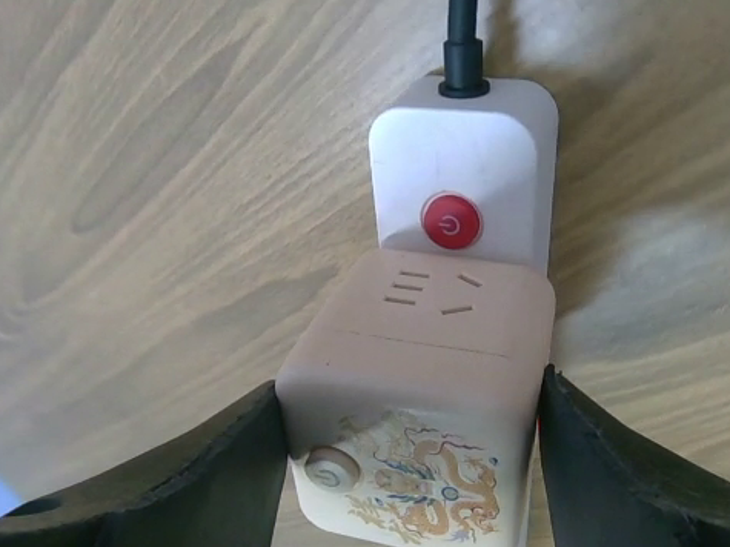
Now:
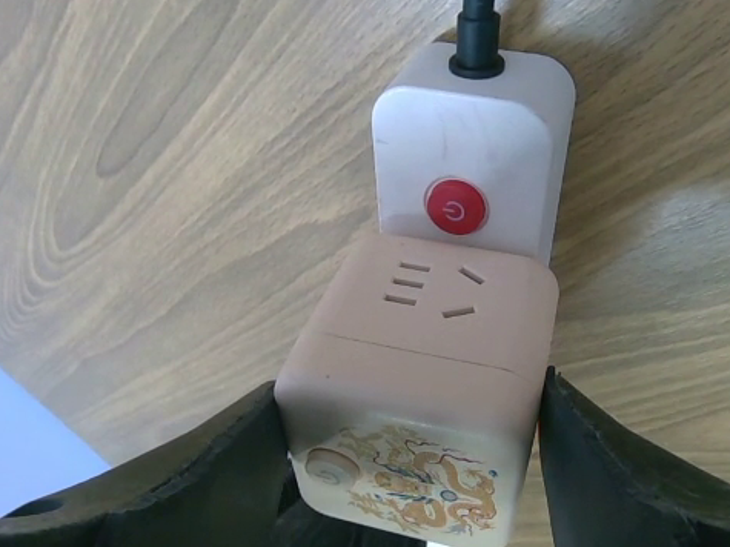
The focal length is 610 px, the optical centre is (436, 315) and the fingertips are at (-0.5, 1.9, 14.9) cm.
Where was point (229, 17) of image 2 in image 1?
[214, 94]
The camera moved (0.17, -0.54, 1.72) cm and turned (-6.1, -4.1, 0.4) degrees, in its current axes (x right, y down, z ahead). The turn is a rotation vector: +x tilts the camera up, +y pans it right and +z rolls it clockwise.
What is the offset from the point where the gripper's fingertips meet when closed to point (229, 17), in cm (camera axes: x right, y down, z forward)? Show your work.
Match in image 1: (214, 94)
Lens distortion: small
Without the rotation = (214, 94) rotated by (6.1, 4.1, -0.4) degrees = (252, 25)
Parallax in x = 252 - 229 = 23 px
Pixels from centre = 252 - 436 = -184 px
Depth = (focal length × move right - pixels from centre × move ahead) / parallax = (610 × 0.17 - (-184) × 1.72) / 23 = (103.7 - (-316.48)) / 23 = 420.18 / 23 = 18.3 cm
Right of the camera ≈ -6.3 cm
Down from the camera ≈ -9.1 cm
From the fingertips = (right, down, depth) - fingertips = (-6.3, -9.1, 18.3) - (-0.5, 1.9, 14.9) = (-5.8, -11.0, 3.4) cm
If I closed now, would that point be between the fingertips? no
